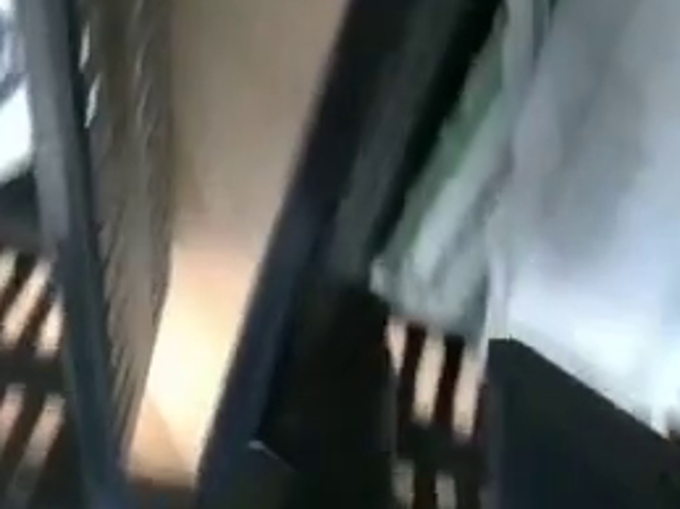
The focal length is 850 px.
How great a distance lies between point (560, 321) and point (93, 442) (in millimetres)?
69

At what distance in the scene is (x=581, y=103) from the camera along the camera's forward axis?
106 millimetres

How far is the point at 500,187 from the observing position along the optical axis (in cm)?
11.7

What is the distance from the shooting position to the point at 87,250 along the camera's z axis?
0.085m

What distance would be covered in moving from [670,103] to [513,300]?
3.9 cm

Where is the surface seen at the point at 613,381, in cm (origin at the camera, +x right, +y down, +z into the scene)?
(4.3, 2.0, 13.4)

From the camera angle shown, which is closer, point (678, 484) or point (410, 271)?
point (678, 484)

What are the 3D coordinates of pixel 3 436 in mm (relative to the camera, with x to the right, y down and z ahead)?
(-56, 30, 144)

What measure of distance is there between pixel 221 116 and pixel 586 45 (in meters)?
0.056

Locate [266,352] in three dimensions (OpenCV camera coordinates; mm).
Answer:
(-7, 10, 85)

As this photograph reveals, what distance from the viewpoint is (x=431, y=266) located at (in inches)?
5.03

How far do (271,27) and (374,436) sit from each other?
0.064 m

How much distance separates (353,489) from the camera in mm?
67

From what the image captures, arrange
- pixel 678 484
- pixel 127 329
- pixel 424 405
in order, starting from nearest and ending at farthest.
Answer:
1. pixel 678 484
2. pixel 127 329
3. pixel 424 405

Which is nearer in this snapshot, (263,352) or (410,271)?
(263,352)

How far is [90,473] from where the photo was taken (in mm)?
112

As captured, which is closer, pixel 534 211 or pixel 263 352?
pixel 263 352

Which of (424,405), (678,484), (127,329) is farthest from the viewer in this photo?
(424,405)

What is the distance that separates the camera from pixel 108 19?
7.9 cm

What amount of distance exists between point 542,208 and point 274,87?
0.138 feet

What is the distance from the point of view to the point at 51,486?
140 mm

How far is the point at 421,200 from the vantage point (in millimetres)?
122
